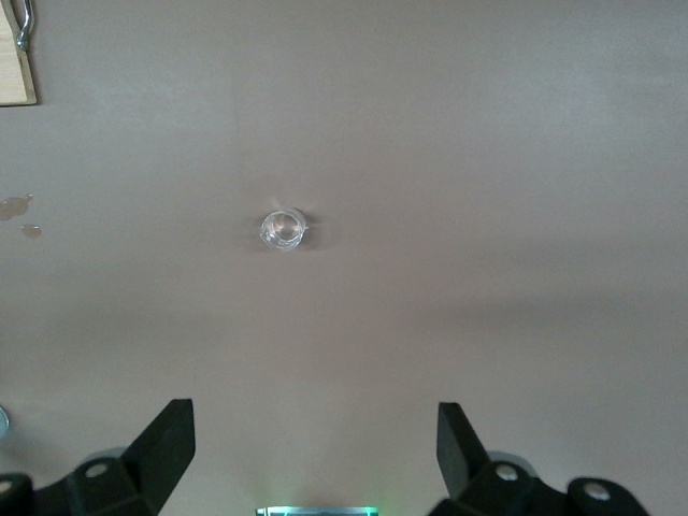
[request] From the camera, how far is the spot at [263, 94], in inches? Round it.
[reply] 20 inches
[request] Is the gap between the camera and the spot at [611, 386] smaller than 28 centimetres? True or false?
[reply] false
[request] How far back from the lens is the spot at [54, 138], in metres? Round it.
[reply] 0.53 metres
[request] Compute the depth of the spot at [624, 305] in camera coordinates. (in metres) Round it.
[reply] 0.57 metres
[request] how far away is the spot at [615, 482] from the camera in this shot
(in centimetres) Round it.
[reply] 64 centimetres
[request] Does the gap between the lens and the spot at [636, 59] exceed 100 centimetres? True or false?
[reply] false
